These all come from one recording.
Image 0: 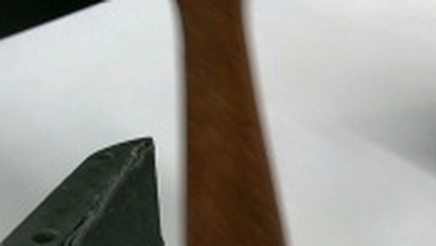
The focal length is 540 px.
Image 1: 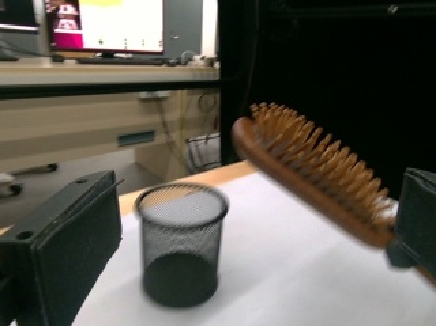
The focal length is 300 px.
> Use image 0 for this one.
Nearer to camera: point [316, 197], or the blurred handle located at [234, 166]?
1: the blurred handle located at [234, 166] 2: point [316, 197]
1
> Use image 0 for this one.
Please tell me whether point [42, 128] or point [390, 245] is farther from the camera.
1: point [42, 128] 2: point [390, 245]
1
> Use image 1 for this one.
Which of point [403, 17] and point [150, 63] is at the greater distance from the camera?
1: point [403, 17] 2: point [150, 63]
2
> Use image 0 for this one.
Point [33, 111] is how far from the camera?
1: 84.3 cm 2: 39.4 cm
2
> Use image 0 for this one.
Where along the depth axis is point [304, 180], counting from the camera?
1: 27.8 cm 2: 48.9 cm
1
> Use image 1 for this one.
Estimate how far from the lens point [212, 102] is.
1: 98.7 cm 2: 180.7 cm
2
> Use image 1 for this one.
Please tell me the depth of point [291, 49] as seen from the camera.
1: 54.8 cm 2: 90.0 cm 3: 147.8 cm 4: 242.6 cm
3
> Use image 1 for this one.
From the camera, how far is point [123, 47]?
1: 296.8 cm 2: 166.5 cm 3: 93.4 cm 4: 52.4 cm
2
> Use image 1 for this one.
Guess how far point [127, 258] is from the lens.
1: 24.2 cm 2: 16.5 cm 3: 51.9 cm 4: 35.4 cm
4
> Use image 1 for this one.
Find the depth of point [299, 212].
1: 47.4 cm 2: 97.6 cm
1
